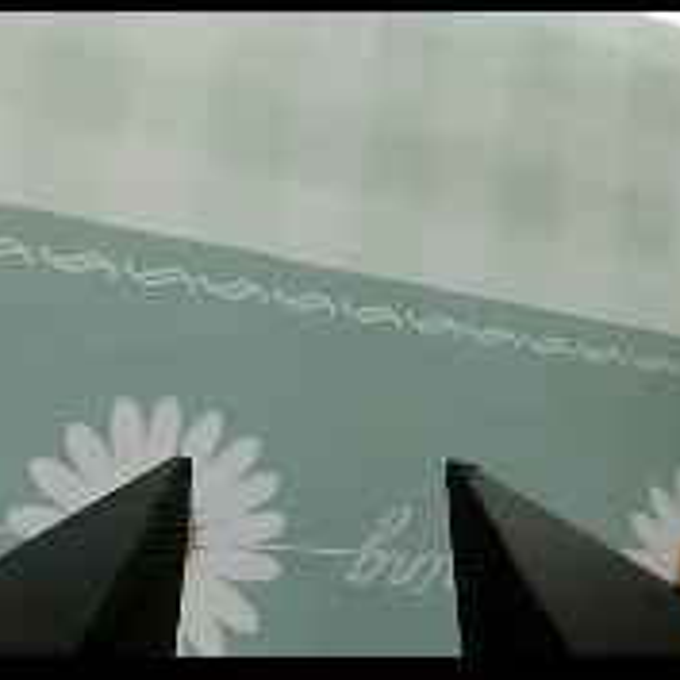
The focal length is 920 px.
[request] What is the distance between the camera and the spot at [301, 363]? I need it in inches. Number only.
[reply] 16.8
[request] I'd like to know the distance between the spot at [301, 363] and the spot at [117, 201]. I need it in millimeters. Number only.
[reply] 109
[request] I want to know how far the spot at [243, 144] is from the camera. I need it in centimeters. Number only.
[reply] 42.4
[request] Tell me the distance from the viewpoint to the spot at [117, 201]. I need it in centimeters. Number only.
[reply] 39.7
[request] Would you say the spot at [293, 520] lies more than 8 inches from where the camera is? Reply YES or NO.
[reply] YES
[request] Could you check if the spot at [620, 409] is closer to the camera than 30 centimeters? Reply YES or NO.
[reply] NO
